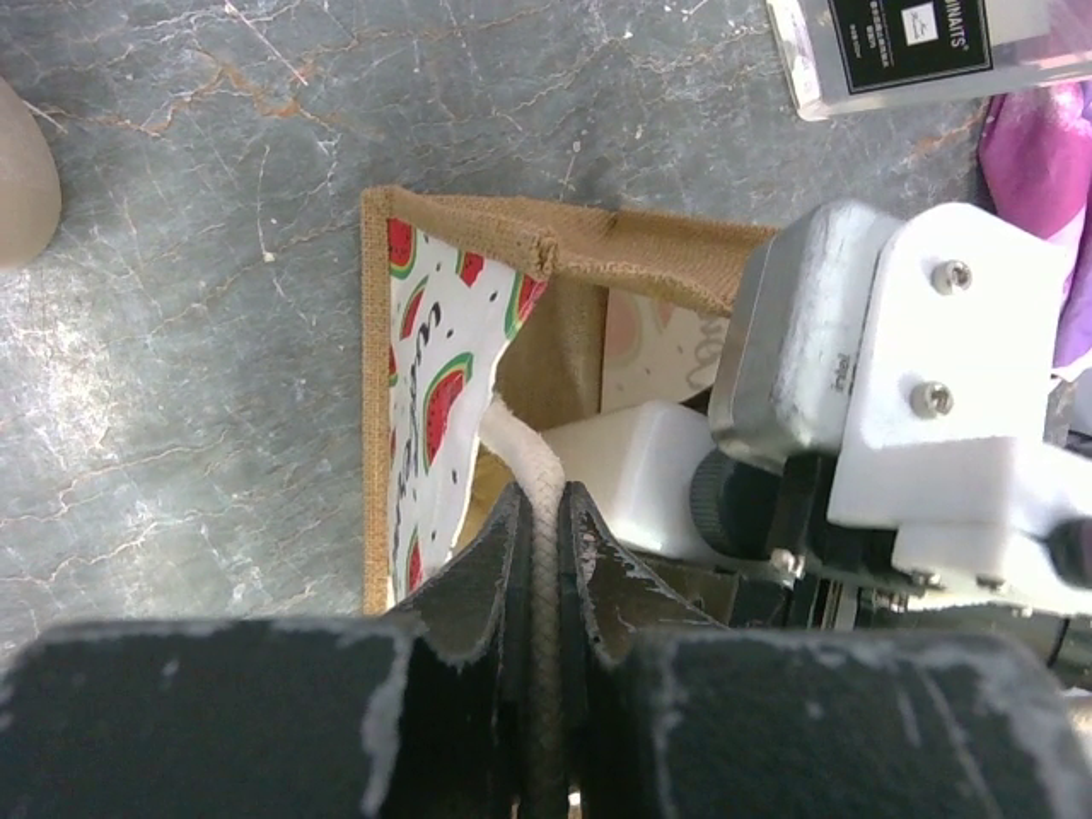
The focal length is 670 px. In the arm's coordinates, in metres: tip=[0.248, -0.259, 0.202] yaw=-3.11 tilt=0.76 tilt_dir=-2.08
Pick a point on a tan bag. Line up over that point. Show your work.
Tan bag: pixel (679, 260)
Going straight down, the gripper lands at: (417, 395)
Offset right in the picture ~ 0.106 m
Offset up in the picture ~ 0.047 m
Picture right, in the arm's axes = (cos(yaw), sin(yaw)) = (cos(-3.11), sin(-3.11)) = (-1.000, -0.032)
Picture up, in the arm's axes = (-sin(yaw), cos(yaw)) = (0.032, -1.000)
Move = offset right * picture right + offset up * picture up = 0.106 * (-1.000, -0.032) + 0.047 * (0.032, -1.000) = (-0.104, -0.050) m
New position = tip + move = (0.248, -0.259) + (-0.104, -0.050) = (0.144, -0.309) m
Length of the move = sqrt((-0.104)**2 + (-0.050)**2) = 0.115 m
Lined up before the move (within 0.02 m)? 0.115 >= 0.02, so no
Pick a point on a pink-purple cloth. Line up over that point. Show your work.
Pink-purple cloth: pixel (1036, 137)
Going straight down, the gripper lands at: (417, 395)
Offset right in the picture ~ 0.404 m
Offset up in the picture ~ 0.116 m
Picture right, in the arm's axes = (cos(yaw), sin(yaw)) = (cos(-3.11), sin(-3.11)) = (-1.000, -0.032)
Picture up, in the arm's axes = (-sin(yaw), cos(yaw)) = (0.032, -1.000)
Move = offset right * picture right + offset up * picture up = 0.404 * (-1.000, -0.032) + 0.116 * (0.032, -1.000) = (-0.400, -0.129) m
New position = tip + move = (0.248, -0.259) + (-0.400, -0.129) = (-0.152, -0.388) m
Length of the move = sqrt((-0.400)**2 + (-0.129)**2) = 0.420 m
Lined up before the move (within 0.02 m)? 0.420 >= 0.02, so no
